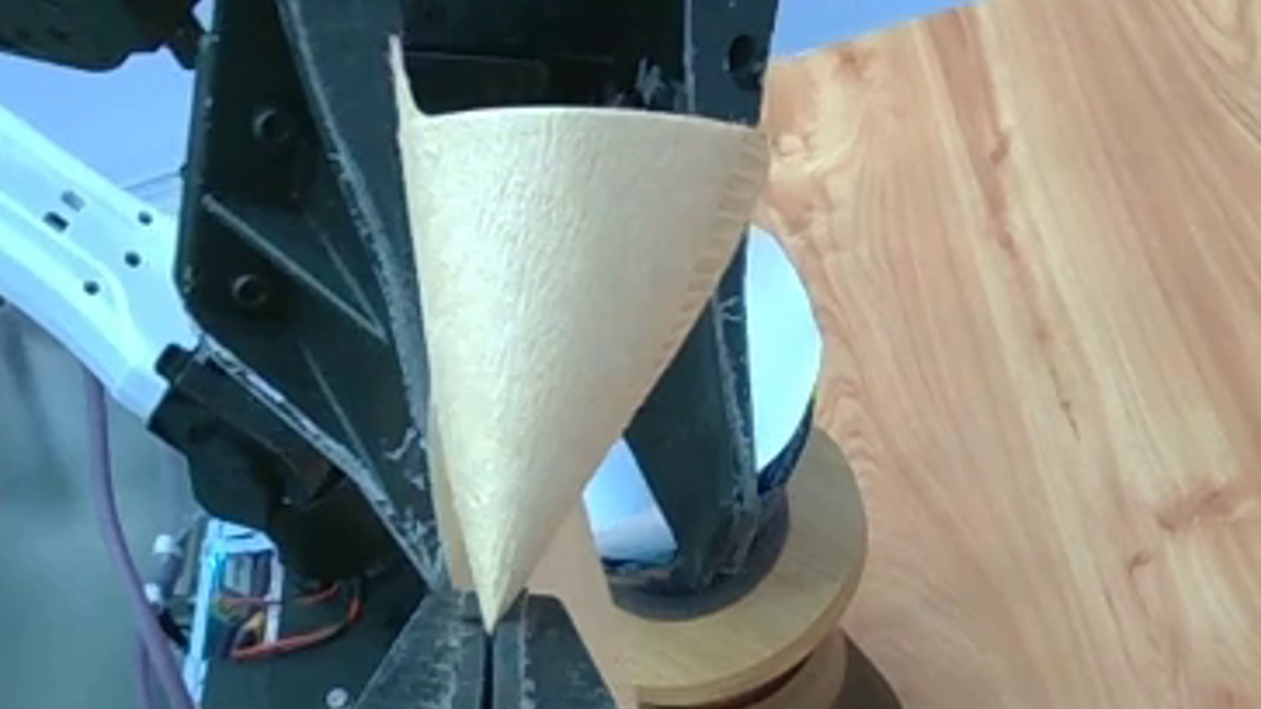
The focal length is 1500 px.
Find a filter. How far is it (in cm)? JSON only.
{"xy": [564, 269], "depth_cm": 12.8}
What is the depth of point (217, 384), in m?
0.535
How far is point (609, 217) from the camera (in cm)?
12.9
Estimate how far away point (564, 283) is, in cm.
12.9
